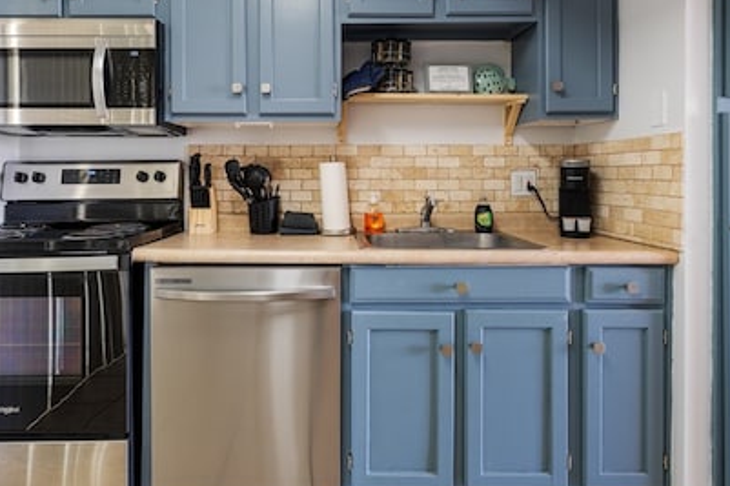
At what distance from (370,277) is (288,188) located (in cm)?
79

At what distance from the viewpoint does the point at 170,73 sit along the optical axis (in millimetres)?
2239

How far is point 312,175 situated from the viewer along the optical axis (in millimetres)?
2634

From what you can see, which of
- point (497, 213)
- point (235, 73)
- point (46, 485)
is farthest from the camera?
point (497, 213)

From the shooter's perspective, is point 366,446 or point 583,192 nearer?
point 366,446

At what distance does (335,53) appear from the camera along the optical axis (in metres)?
2.29

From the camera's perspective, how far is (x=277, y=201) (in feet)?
8.38

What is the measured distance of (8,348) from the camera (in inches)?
73.0

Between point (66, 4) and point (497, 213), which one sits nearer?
point (66, 4)

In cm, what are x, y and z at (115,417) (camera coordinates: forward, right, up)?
(193, -80, -56)

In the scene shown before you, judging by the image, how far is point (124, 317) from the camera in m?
1.90

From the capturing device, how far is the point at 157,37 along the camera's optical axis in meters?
2.17

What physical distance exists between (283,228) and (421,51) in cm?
99

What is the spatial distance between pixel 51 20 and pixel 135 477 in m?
1.64

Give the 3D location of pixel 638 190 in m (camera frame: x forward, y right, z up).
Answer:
(2.25, 0.97, 0.20)

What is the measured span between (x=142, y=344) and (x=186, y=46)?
112 cm

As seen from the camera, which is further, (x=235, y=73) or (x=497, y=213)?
(x=497, y=213)

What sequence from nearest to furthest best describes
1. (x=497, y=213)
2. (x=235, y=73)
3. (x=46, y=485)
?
(x=46, y=485) → (x=235, y=73) → (x=497, y=213)

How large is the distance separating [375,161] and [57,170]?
1.36m

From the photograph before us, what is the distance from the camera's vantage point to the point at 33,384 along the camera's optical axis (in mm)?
1880

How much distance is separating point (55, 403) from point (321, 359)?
85 cm

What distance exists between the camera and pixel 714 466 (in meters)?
2.07

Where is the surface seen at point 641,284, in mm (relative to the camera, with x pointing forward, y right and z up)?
(2074, 889, -129)
